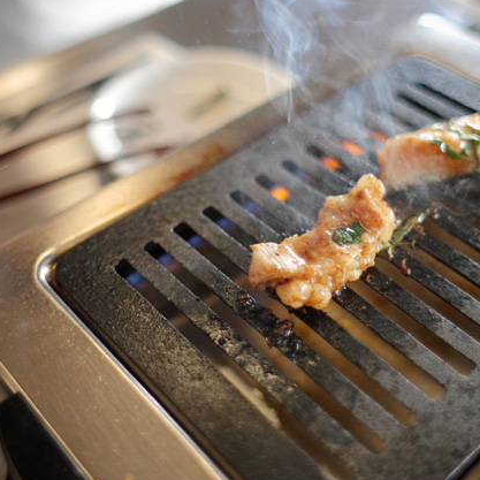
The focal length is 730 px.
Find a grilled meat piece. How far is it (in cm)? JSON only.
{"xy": [327, 248], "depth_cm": 33.2}
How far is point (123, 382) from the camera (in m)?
0.305
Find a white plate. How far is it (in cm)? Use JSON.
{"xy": [181, 100], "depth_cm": 55.8}
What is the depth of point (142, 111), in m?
0.526
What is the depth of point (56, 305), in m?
0.334
